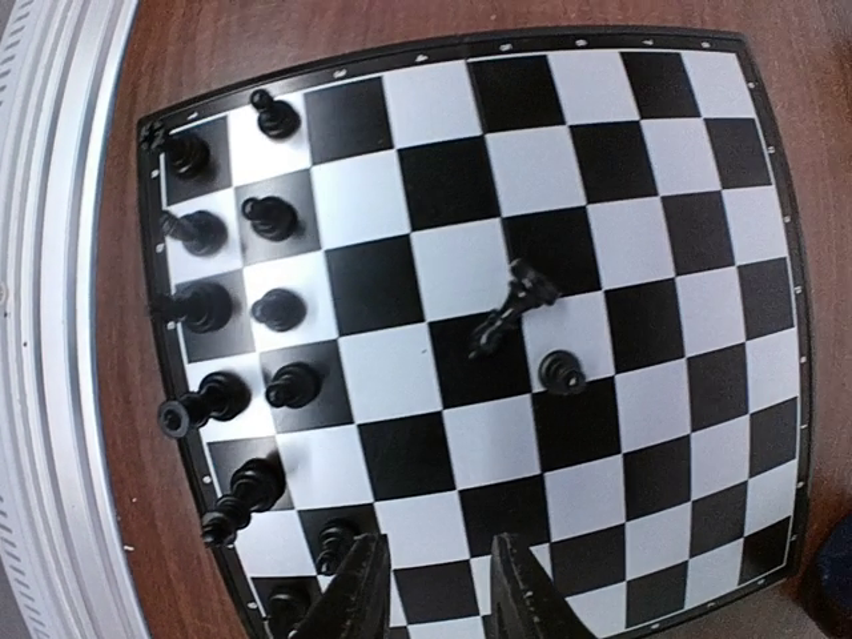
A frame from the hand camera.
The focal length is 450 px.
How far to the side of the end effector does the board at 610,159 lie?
65 millimeters to the right

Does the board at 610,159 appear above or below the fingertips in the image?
above

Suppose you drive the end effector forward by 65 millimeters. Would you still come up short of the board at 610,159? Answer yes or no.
yes

